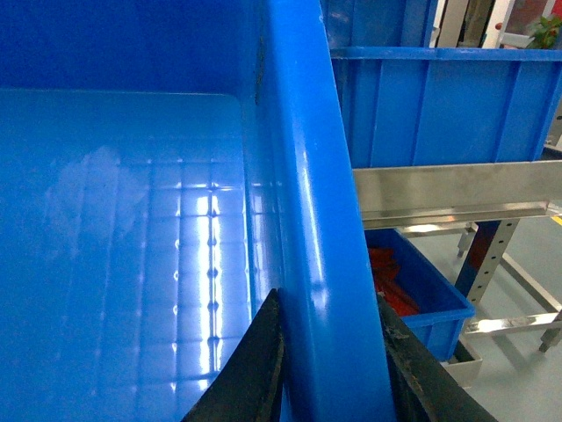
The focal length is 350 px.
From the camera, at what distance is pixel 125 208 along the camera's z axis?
0.778ft

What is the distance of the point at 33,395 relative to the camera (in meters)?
0.19

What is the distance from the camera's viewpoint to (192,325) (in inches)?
8.51

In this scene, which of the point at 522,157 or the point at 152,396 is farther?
the point at 522,157

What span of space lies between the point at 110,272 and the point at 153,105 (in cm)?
12.7

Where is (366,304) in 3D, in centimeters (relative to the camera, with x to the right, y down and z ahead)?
(1.6, 1.8, 7.1)

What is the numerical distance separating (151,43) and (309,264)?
208 millimetres

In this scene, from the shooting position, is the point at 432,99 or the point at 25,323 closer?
the point at 25,323

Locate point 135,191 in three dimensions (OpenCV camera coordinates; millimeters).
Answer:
(-104, -18, 242)

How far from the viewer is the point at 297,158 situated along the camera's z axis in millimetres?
84

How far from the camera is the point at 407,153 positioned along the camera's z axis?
21.09 inches

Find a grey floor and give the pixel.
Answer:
(518,352)

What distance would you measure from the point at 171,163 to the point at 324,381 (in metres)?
0.22

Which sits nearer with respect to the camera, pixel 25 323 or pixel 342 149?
pixel 342 149

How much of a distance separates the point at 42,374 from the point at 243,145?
175mm

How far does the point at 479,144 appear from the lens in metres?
0.55

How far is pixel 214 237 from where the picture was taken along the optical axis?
23.7 cm

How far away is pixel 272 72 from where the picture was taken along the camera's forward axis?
4.13 inches
